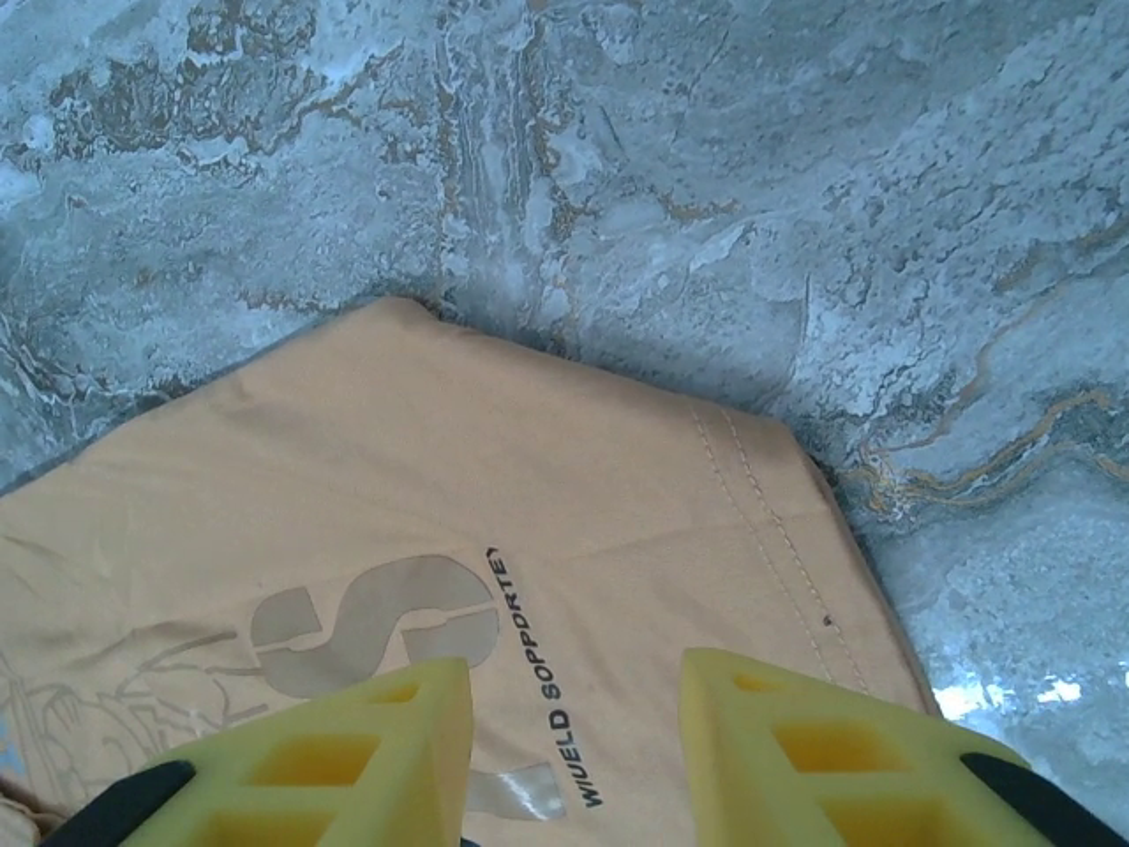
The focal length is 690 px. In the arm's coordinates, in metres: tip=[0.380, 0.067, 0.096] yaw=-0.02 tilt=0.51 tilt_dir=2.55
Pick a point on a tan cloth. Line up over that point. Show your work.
Tan cloth: at (410, 486)
Spot straight below the gripper: (711, 522)
Gap right in the image ≈ -0.087 m
Gap up in the image ≈ 0.001 m
Image right, in the arm's axes = (cos(yaw), sin(yaw)) = (cos(-0.02), sin(-0.02)) = (1.000, -0.020)
Image up, in the arm's axes = (-sin(yaw), cos(yaw)) = (0.020, 1.000)
Move = gap right × image right + gap up × image up = -0.087 × (1.000, -0.020) + 0.001 × (0.020, 1.000) = (-0.087, 0.003) m
Target = tip + move = (0.380, 0.067) + (-0.087, 0.003) = (0.293, 0.070) m
Length of the move = √((-0.087)² + 0.003²) = 0.087 m
Lined up already (within 0.02 m)? 0.087 ≥ 0.02, so no
